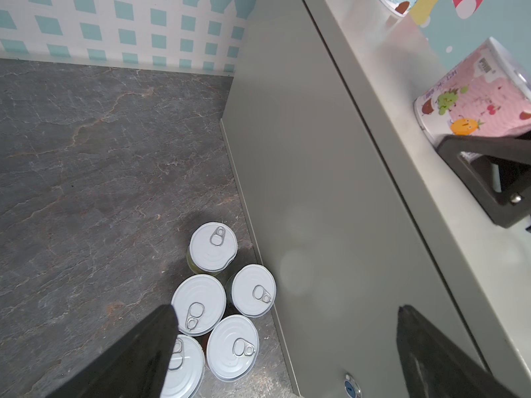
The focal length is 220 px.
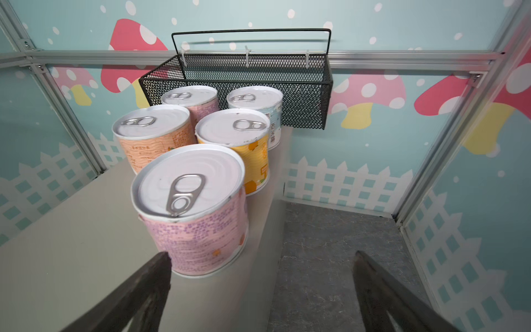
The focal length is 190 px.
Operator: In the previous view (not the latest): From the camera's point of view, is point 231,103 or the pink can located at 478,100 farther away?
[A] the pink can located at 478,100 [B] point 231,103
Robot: B
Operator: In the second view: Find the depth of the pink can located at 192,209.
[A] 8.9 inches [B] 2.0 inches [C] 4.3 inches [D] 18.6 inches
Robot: C
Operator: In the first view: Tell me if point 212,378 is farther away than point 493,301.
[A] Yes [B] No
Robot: A
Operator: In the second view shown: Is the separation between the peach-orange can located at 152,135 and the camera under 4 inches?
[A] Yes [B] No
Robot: B
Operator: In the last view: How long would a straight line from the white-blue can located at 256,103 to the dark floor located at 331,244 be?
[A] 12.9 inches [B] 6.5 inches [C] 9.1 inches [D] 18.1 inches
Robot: D
